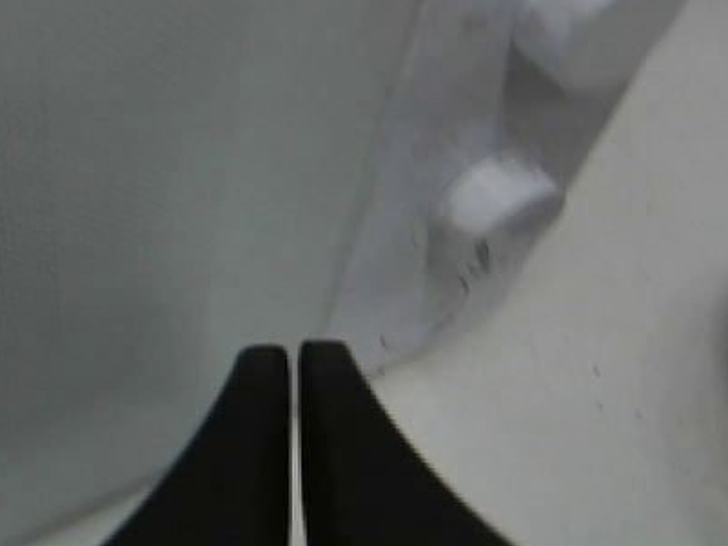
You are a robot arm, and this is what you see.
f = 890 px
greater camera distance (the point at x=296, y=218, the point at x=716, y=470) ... the point at x=716, y=470
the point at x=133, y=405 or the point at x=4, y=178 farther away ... the point at x=133, y=405
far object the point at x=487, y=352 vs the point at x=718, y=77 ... the point at x=718, y=77
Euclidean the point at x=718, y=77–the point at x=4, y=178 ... 18.8 inches
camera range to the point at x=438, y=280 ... 11.8 inches
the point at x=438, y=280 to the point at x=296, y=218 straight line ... 3.7 inches
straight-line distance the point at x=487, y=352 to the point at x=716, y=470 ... 3.6 inches
